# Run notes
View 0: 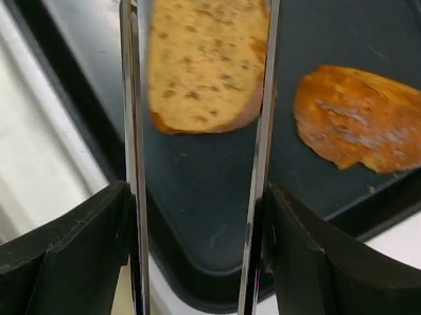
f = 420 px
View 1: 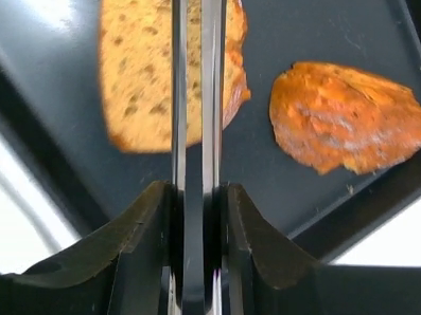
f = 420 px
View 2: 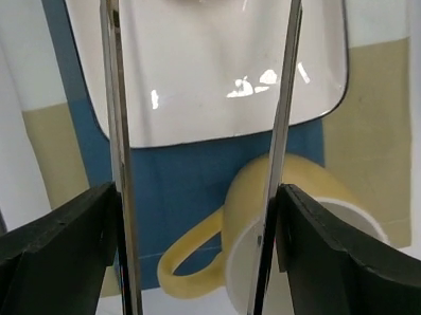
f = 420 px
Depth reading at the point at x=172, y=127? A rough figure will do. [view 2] The estimated depth of the point at x=172, y=127 from the camera is 25 centimeters.
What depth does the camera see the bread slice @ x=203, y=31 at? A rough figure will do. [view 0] The depth of the bread slice @ x=203, y=31 is 23 centimeters.
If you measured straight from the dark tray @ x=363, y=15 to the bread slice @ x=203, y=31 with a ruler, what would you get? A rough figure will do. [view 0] Straight-line distance, the dark tray @ x=363, y=15 to the bread slice @ x=203, y=31: 11 centimeters.
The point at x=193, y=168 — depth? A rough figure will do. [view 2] The camera sees the point at x=193, y=168 at a depth of 28 centimeters.
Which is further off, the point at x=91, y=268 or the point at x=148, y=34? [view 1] From the camera's viewpoint, the farther of the point at x=91, y=268 and the point at x=148, y=34 is the point at x=148, y=34.
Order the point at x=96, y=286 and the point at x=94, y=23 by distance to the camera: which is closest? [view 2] Comparing the point at x=96, y=286 and the point at x=94, y=23, the smaller distance from the camera belongs to the point at x=96, y=286.
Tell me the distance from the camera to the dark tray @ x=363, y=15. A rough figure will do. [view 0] The depth of the dark tray @ x=363, y=15 is 26 centimeters.
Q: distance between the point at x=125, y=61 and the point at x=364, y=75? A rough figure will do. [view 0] The distance from the point at x=125, y=61 to the point at x=364, y=75 is 14 centimeters.
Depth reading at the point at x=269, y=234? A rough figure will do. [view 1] The depth at the point at x=269, y=234 is 10 centimeters.
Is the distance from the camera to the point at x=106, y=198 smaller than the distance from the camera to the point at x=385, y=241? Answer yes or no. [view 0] Yes.
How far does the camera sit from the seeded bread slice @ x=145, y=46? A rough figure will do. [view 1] The z-distance from the camera to the seeded bread slice @ x=145, y=46 is 19 centimeters.
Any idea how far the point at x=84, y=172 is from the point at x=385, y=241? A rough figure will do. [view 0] A straight line from the point at x=84, y=172 to the point at x=385, y=241 would be 21 centimeters long.
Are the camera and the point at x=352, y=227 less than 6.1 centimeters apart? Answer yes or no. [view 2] No.
